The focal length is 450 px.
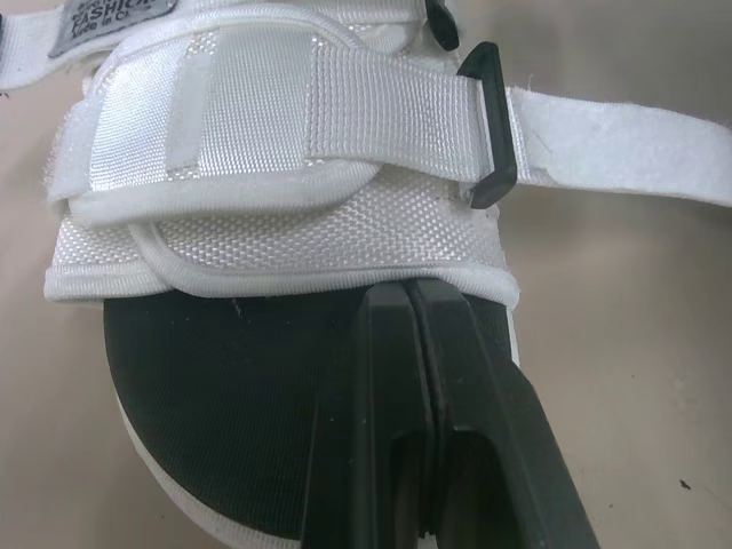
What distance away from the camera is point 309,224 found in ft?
0.29

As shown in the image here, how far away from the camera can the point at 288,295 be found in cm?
9.2

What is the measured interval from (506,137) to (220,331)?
73 mm

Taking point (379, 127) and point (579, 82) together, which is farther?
point (579, 82)

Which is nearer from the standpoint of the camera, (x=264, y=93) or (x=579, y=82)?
(x=264, y=93)

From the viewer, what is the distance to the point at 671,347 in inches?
4.24

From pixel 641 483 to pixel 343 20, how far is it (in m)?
0.12

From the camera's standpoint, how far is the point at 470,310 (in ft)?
0.24

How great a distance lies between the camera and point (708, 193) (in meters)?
0.10

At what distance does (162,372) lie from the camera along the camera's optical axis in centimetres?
9.5

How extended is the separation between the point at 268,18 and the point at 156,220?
0.05 meters

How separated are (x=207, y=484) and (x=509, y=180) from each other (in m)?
0.09

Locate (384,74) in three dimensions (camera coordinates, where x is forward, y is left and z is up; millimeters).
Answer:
(91, -3, 40)

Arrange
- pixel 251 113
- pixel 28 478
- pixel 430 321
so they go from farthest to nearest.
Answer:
1. pixel 28 478
2. pixel 251 113
3. pixel 430 321

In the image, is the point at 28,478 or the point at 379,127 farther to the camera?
the point at 28,478

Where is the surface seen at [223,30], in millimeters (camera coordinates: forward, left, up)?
(99, 32, 54)

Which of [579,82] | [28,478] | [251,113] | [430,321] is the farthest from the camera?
[579,82]

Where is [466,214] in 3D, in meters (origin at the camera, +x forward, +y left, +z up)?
(0.100, -0.022, 0.013)

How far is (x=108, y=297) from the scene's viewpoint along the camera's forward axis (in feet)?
0.34

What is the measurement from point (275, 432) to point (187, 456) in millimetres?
19

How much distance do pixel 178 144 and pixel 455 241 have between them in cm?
5.9

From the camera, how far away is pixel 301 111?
87 mm

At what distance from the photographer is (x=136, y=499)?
98 millimetres
